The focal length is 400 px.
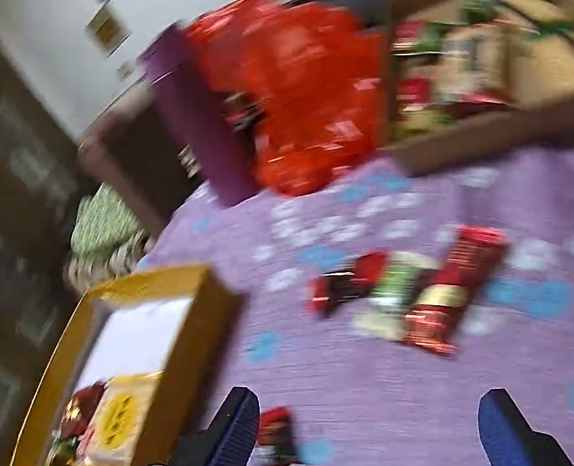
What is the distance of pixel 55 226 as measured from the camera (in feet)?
9.490

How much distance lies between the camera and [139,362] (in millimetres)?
354

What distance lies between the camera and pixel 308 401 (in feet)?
0.741

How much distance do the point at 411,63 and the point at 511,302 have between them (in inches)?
12.00

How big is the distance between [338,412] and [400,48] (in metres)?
0.372

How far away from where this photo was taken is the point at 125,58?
7.490 ft

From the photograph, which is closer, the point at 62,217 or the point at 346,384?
the point at 346,384

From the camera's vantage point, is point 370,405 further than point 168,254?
No

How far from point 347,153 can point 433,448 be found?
28.2cm

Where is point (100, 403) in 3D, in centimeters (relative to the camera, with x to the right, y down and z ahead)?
(-16.5, 13.5, 29.3)

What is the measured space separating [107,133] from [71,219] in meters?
2.112

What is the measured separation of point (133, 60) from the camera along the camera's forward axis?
226.5 cm

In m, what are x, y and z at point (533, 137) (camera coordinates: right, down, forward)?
(0.176, -0.077, 0.249)

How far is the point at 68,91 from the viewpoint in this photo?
2.717 m

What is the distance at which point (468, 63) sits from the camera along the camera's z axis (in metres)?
0.308

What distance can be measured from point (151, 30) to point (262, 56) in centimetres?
212.3

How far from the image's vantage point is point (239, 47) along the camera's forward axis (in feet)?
1.235

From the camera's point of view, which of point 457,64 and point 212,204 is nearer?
point 457,64

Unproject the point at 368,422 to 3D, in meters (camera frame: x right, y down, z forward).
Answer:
(0.041, 0.100, 0.193)

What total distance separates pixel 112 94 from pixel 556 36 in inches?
113.72

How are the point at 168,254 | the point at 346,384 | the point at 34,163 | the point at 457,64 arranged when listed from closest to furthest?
the point at 346,384 → the point at 457,64 → the point at 168,254 → the point at 34,163

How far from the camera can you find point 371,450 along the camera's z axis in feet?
0.591

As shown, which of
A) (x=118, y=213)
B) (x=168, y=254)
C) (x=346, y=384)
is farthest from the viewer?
(x=118, y=213)
